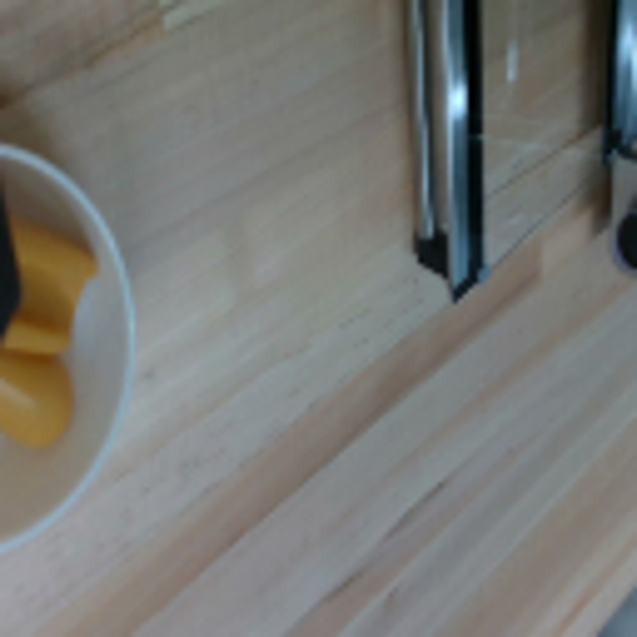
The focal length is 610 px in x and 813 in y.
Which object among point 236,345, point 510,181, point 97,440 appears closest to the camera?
point 97,440

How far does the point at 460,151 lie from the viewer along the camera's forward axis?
355mm

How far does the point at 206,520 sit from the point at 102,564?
2.31 inches

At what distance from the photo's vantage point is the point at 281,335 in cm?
35.6

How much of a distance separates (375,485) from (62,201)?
0.260m

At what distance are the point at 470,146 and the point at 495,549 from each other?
0.929ft

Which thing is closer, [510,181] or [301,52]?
[301,52]

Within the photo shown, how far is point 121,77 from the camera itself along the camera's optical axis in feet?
0.911

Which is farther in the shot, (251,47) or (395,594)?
(395,594)

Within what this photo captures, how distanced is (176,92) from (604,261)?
0.379 meters

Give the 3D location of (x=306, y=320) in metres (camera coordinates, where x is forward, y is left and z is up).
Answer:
(0.362, 0.008, -0.002)

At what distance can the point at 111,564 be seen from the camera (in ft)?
1.092

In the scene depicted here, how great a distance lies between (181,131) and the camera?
298mm

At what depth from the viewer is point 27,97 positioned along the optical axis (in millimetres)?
260

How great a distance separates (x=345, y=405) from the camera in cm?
39.4

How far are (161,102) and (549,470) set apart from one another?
413 mm

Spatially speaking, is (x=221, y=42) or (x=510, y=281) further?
(x=510, y=281)

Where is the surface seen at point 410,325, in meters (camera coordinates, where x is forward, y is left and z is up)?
(0.409, -0.061, -0.005)

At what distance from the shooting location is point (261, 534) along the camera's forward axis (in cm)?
38.4

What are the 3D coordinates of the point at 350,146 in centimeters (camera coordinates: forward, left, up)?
(35.0, -1.8, 7.3)

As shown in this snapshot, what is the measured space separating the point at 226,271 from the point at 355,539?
0.185 meters

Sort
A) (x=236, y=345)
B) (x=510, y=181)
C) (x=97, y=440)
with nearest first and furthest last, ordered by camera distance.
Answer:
(x=97, y=440), (x=236, y=345), (x=510, y=181)

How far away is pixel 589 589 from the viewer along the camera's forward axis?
63.2 centimetres
